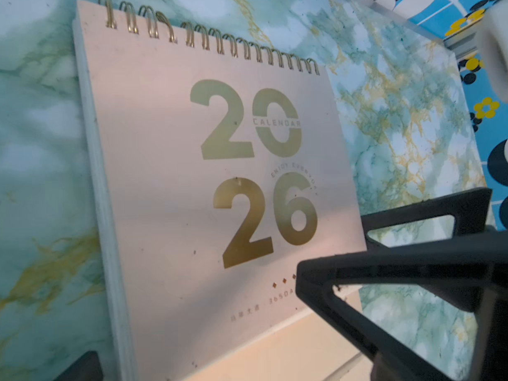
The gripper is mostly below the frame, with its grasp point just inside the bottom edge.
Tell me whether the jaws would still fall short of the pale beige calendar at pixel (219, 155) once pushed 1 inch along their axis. Yes
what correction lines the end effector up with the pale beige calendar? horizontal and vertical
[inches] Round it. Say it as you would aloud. Zero inches to the left, two inches up
